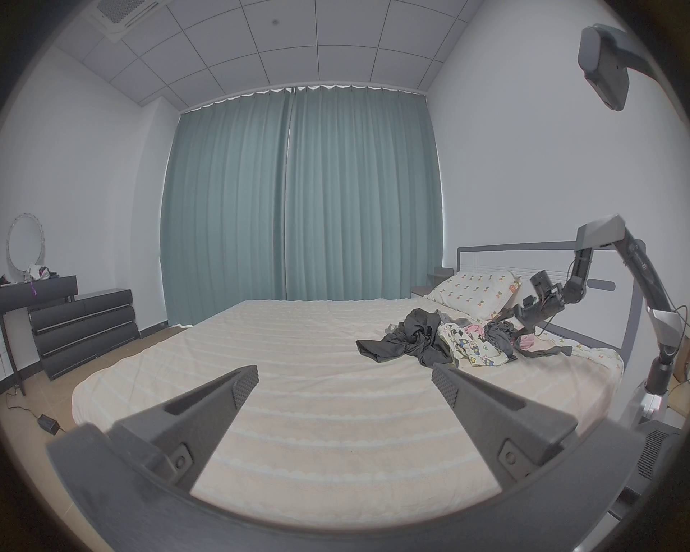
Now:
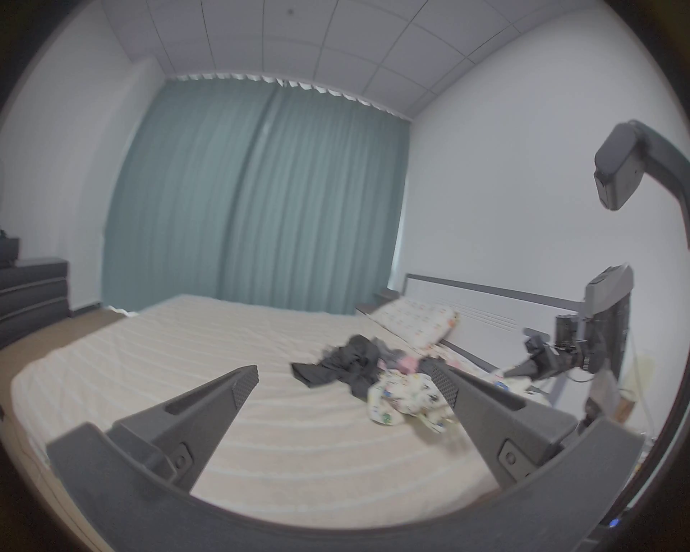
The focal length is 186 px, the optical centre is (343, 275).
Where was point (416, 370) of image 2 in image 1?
[484, 336]
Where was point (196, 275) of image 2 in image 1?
[254, 283]
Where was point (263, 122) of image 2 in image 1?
[286, 132]
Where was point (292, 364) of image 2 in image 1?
[358, 342]
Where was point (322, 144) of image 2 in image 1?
[346, 138]
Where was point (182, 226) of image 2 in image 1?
[234, 241]
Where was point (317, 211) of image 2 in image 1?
[357, 202]
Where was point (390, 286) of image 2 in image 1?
[444, 264]
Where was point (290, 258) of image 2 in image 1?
[340, 251]
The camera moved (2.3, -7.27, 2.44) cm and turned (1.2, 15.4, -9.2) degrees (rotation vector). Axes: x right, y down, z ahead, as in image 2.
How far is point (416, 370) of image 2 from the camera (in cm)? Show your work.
In image 1: (484, 336)
Lens distortion: too large to triangulate
Depth by eye ≈ 70.3 cm
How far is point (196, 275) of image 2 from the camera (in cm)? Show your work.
In image 1: (254, 283)
Lens distortion: too large to triangulate
Depth by eye ≈ 146.3 cm
